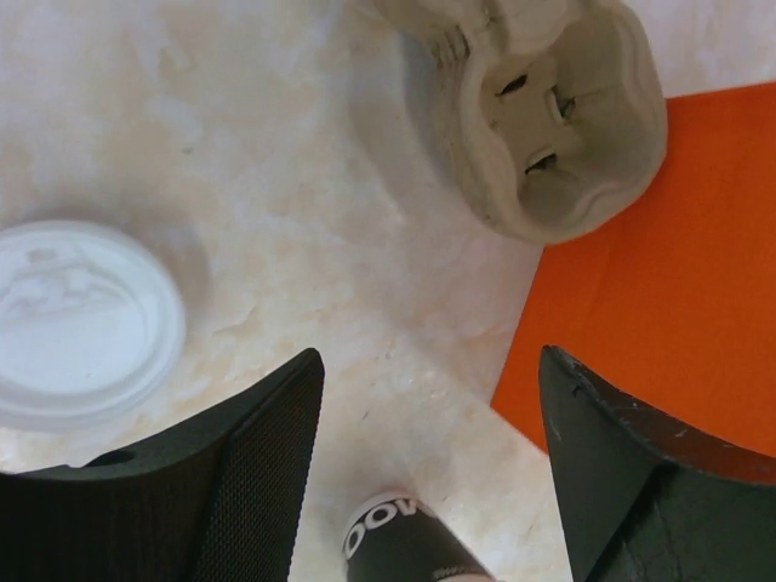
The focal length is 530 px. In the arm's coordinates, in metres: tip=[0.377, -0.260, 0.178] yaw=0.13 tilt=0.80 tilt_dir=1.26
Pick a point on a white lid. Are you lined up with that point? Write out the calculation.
White lid: pixel (52, 324)
Where the gripper would land if lowered vertically: (314, 283)
Offset right in the picture ≈ -0.120 m
Offset up in the picture ≈ -0.009 m
Picture right, in the arm's axes = (cos(yaw), sin(yaw)) = (cos(0.13), sin(0.13)) = (0.992, 0.130)
Picture up, in the arm's axes = (-sin(yaw), cos(yaw)) = (-0.130, 0.992)
Move = offset right · picture right + offset up · picture up = -0.120 · (0.992, 0.130) + (-0.009) · (-0.130, 0.992) = (-0.118, -0.025) m
New position = tip + move = (0.377, -0.260) + (-0.118, -0.025) = (0.259, -0.285) m
Distance to move = √((-0.118)² + (-0.025)²) = 0.121 m
Lined up (within 0.02 m)? 0.121 ≥ 0.02, so no
